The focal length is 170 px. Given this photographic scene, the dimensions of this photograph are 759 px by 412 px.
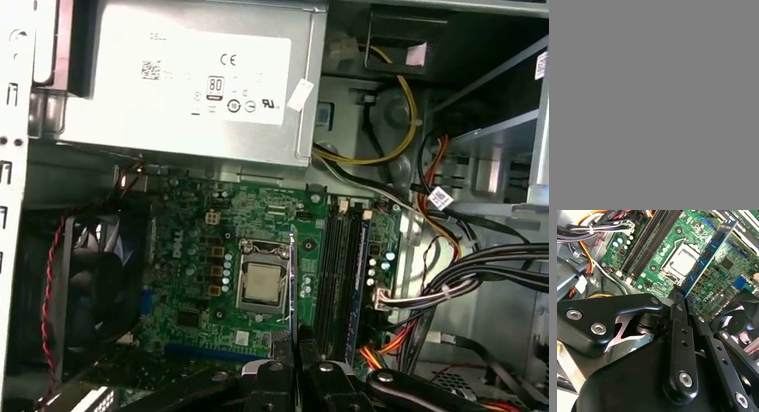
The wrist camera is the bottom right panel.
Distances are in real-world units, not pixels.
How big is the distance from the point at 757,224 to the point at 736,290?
118 mm

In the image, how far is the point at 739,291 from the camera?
1.037 feet

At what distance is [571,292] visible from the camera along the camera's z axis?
27.4 centimetres

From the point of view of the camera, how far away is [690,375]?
65mm

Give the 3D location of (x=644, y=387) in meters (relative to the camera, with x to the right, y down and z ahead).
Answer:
(-0.005, 0.028, 0.061)

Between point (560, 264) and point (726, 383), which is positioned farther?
point (560, 264)

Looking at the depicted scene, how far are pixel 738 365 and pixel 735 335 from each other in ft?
0.504

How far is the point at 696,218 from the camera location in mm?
255

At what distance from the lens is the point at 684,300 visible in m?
0.151

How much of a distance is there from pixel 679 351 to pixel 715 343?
29 mm

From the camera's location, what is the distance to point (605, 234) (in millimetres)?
277

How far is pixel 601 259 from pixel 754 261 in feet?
0.836

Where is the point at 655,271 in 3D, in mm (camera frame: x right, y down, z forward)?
(-5, -71, 300)

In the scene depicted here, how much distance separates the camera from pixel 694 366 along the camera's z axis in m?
0.071

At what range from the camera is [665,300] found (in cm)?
13.5

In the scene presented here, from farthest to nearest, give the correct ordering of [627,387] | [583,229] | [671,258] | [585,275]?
[671,258] → [585,275] → [583,229] → [627,387]

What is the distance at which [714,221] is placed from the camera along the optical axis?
213 mm

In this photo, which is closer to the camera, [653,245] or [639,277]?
[653,245]

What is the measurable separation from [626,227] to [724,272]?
18.6 centimetres

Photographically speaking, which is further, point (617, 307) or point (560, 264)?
point (560, 264)

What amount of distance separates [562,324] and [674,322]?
5.5 centimetres

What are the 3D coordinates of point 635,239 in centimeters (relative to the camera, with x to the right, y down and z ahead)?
(-3.7, -11.4, 26.8)

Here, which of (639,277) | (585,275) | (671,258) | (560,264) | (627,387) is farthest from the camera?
(639,277)
